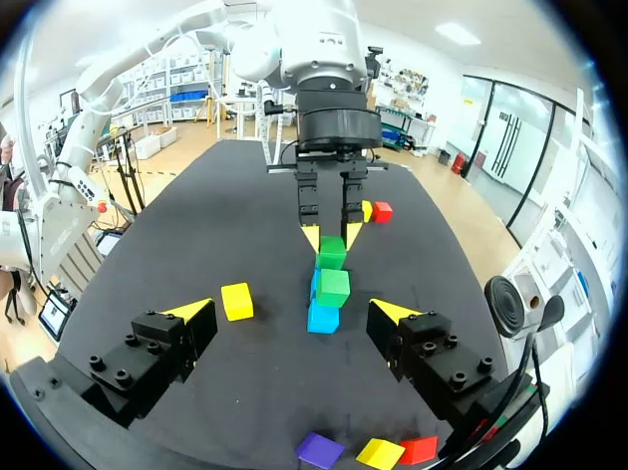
### Judging from the image, how far is the held green cube at 334,251 from the spot at pixel 226,217 in cm?
20.7

### How much farther than the spot at pixel 386,323 is the spot at pixel 188,121 from the camera in cm?
334.7

### please estimate depth for the held green cube at 334,251
I need it in cm.
24.0

### what depth is the spot at pixel 329,399 at
I need it in cm.
16.6

